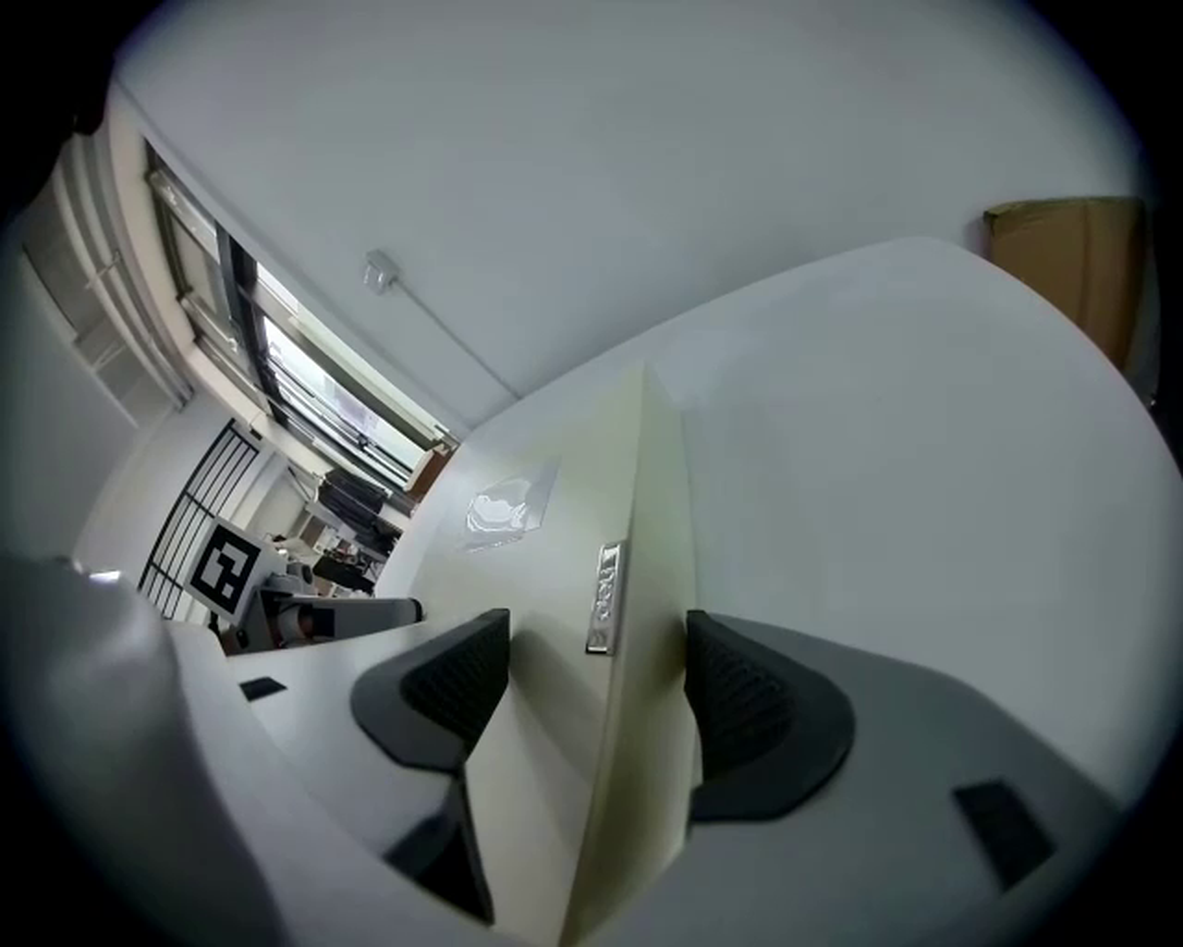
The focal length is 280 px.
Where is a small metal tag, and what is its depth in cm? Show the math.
Pixel: (605, 594)
Endpoints: (600, 653), (612, 542)
Apparent size = sqrt((612 - 600)^2 + (653 - 542)^2) = 112 px
Real size ≈ 3.8 cm
Distance from the camera = focal length * real size / apparent size = 280 * 3.8 / 112 = 9.5 cm
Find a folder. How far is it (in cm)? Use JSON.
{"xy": [555, 537], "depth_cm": 11.5}
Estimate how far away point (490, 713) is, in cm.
7.3
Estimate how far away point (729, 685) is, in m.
0.058
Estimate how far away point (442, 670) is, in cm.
5.9
